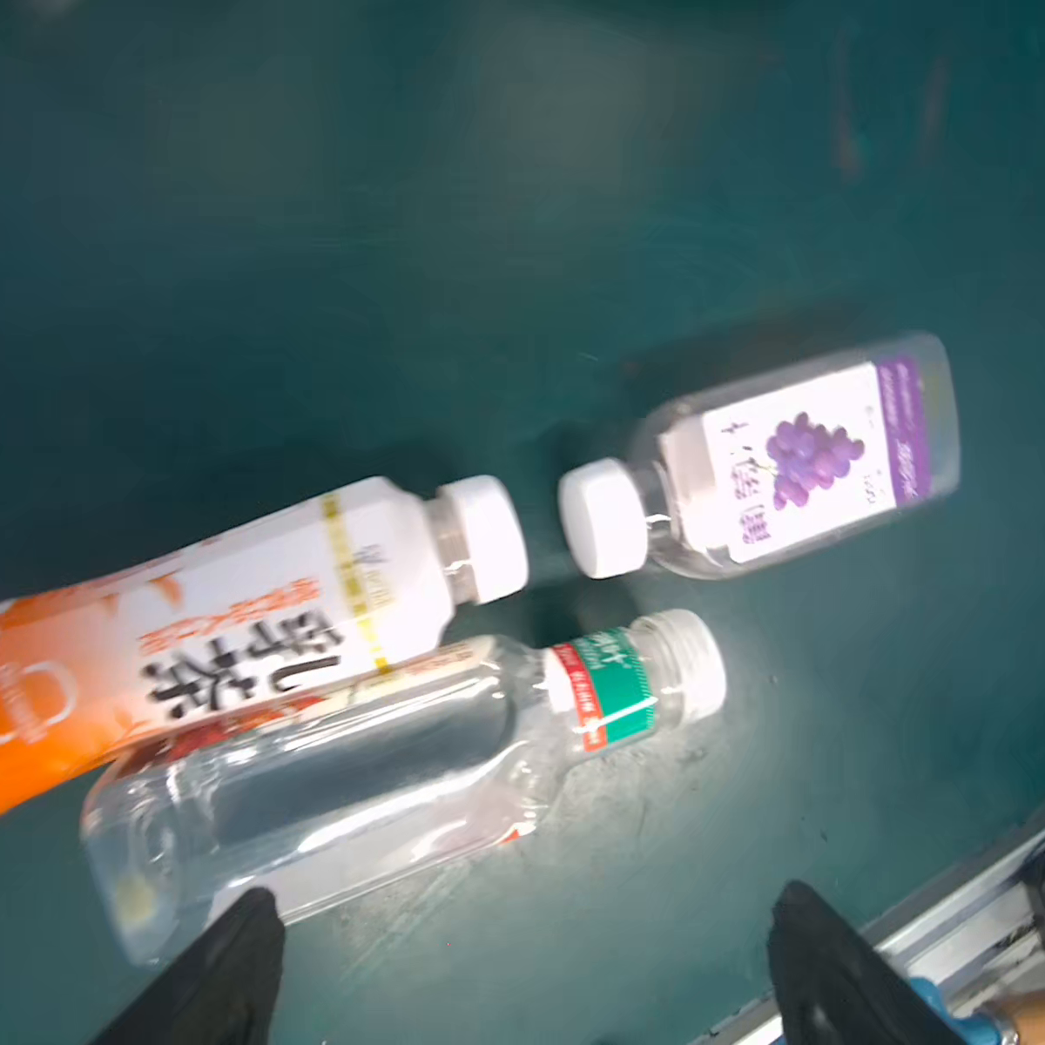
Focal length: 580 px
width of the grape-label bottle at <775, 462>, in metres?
0.064 metres

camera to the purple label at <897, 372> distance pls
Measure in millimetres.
224 millimetres

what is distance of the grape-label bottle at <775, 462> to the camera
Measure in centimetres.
21.6 centimetres

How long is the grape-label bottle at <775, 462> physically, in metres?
0.163 metres

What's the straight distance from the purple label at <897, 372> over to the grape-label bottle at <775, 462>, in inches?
2.4 inches

